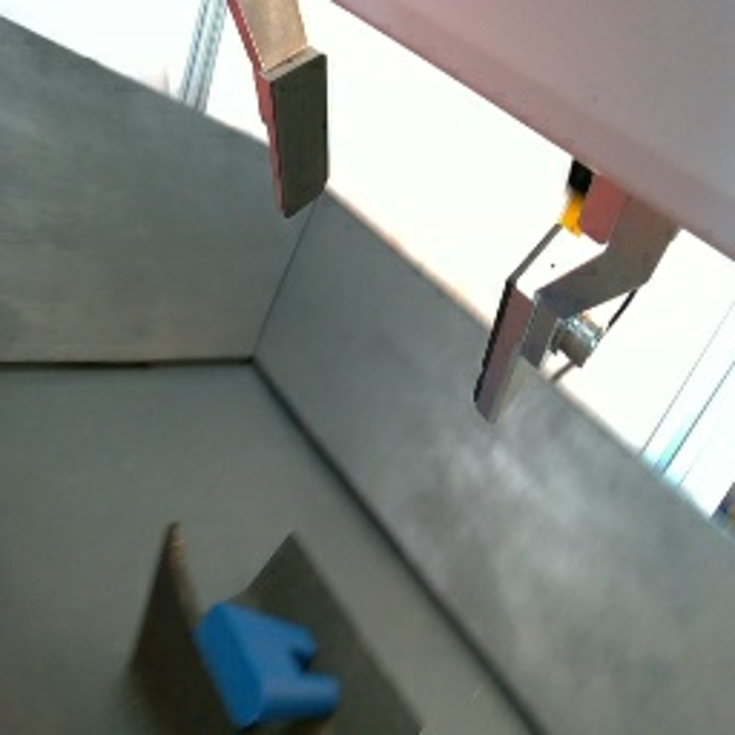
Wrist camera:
What's the depth to the surface at 383,136?
a: 651 mm b: 1217 mm c: 2274 mm
Answer:
a
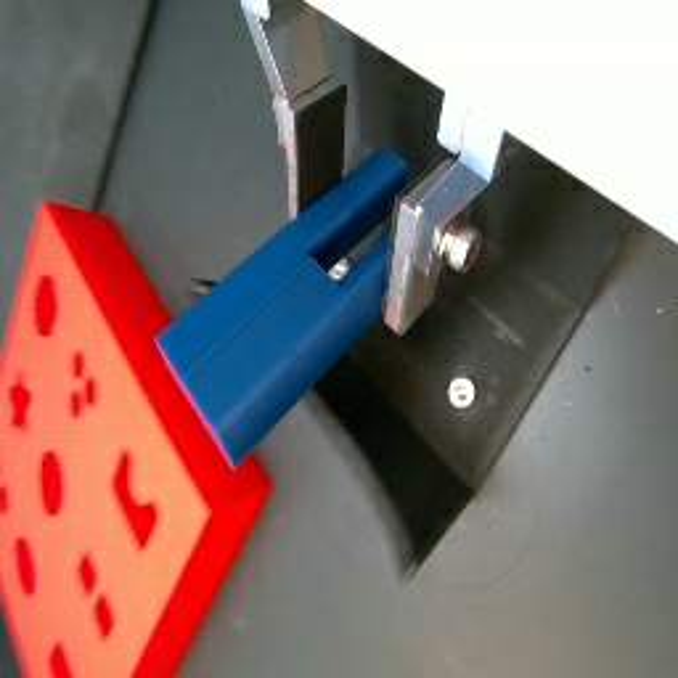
What's the depth to the surface at 597,433?
a: 158 mm b: 331 mm c: 75 mm d: 36 mm
Answer:
a
